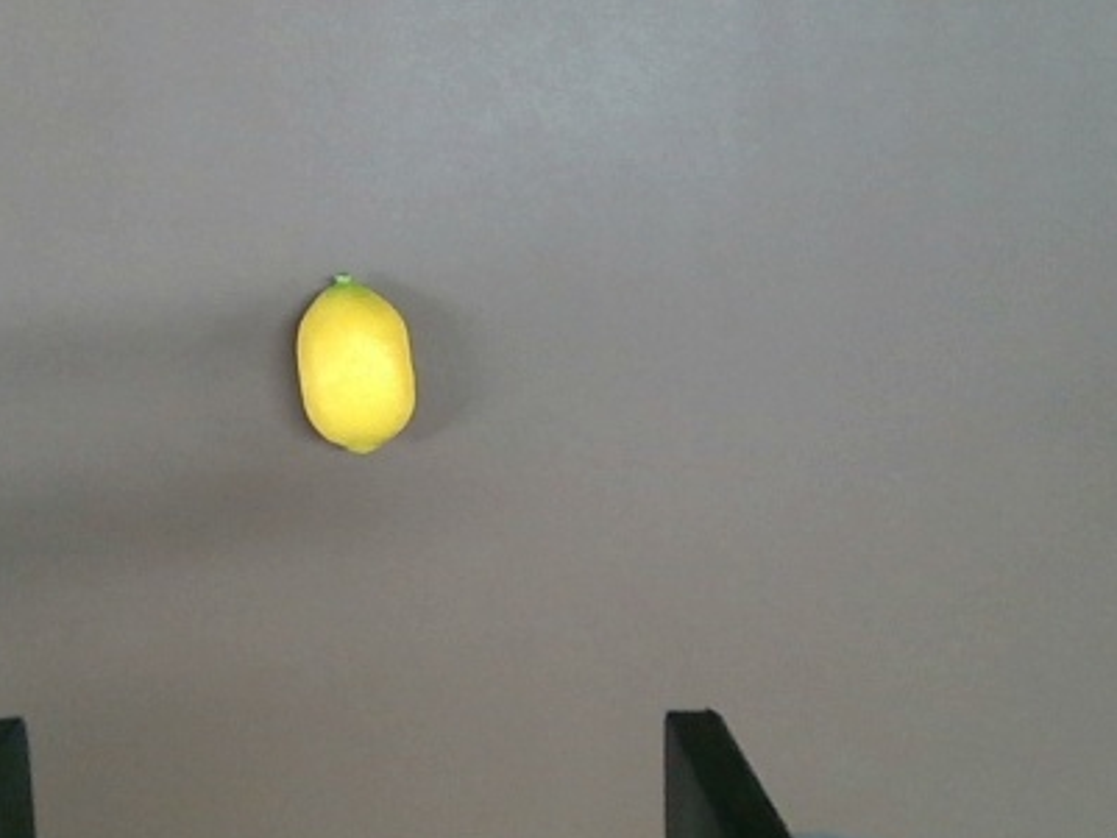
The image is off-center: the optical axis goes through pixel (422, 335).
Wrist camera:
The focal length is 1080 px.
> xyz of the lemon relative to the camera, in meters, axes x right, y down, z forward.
(-0.033, 0.015, 0.533)
